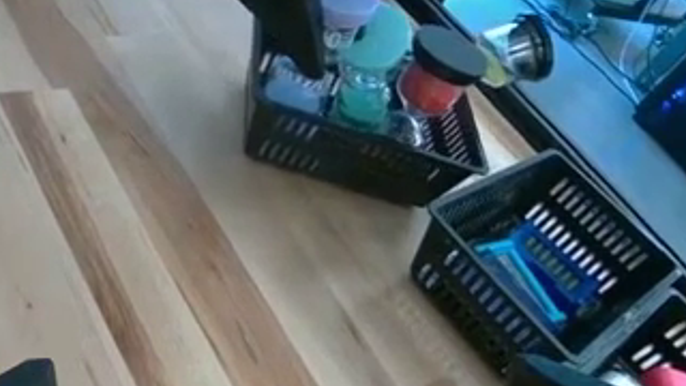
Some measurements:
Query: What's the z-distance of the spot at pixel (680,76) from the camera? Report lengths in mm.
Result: 2892mm.
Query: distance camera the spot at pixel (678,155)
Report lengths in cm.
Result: 290.4cm.
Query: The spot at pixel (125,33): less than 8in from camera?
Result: No.
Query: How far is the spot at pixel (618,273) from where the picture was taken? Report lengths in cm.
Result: 48.5cm.
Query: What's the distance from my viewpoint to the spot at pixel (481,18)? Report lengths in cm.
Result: 296.2cm.
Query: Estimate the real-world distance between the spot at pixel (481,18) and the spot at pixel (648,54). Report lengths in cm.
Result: 87.8cm.
